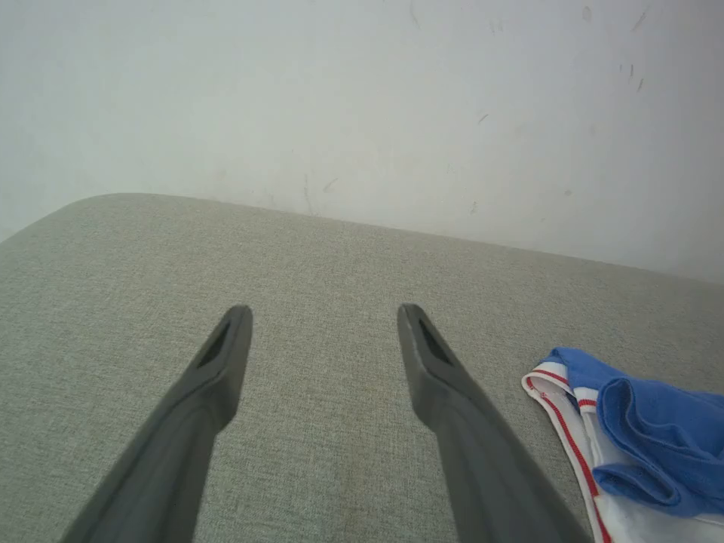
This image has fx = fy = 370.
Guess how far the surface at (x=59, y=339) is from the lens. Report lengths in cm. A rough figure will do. 25
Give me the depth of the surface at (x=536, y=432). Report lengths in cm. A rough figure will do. 23
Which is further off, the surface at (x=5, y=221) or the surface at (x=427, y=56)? surface at (x=5, y=221)
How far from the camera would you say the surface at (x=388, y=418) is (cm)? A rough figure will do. 23
